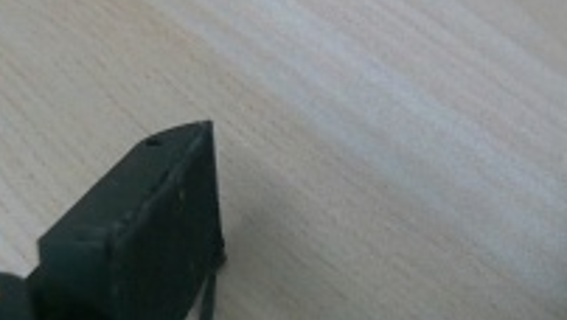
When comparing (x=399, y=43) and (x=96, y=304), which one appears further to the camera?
(x=399, y=43)

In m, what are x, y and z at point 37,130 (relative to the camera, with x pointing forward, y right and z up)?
(0.124, -0.046, 0.006)

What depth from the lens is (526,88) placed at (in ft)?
0.375

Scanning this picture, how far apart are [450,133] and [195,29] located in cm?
5.8

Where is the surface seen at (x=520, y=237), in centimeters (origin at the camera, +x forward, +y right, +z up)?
(10.2, 4.1, -1.3)

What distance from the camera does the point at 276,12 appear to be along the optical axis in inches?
5.14

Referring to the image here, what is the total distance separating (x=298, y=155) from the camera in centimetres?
11.5

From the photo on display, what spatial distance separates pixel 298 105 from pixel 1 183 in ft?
0.183

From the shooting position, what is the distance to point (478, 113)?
0.113m

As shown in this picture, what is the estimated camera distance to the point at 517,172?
0.107 meters

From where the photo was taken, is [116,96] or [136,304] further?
[116,96]

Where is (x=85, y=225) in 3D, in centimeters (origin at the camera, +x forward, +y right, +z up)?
(6.5, -1.9, -0.6)

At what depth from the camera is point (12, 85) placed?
130mm

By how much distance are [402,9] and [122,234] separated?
85 millimetres

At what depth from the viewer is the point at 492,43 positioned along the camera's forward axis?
120 mm

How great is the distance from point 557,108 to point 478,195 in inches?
0.98

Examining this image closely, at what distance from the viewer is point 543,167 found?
107 mm

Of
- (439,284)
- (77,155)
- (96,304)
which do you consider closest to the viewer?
(96,304)

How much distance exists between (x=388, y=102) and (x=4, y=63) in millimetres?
79

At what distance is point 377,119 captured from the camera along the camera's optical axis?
0.380 ft

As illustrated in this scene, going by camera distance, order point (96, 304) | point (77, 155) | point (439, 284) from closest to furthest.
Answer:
1. point (96, 304)
2. point (439, 284)
3. point (77, 155)

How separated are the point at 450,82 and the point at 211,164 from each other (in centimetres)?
5.4
